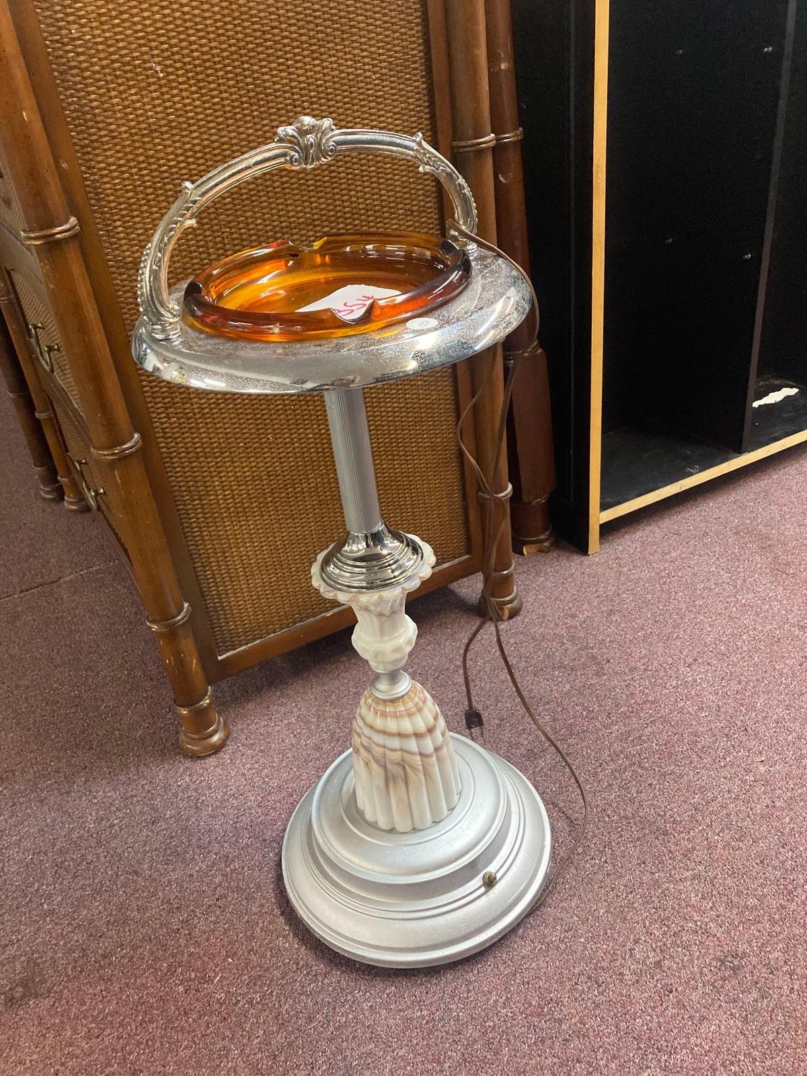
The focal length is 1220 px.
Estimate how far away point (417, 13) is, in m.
1.053
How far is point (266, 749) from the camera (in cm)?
120.3
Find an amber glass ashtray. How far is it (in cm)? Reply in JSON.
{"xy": [326, 286], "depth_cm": 84.6}
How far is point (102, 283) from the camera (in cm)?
100.4
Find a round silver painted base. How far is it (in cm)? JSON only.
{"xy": [419, 866], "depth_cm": 98.9}
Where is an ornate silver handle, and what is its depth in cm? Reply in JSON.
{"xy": [267, 159], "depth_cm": 77.2}
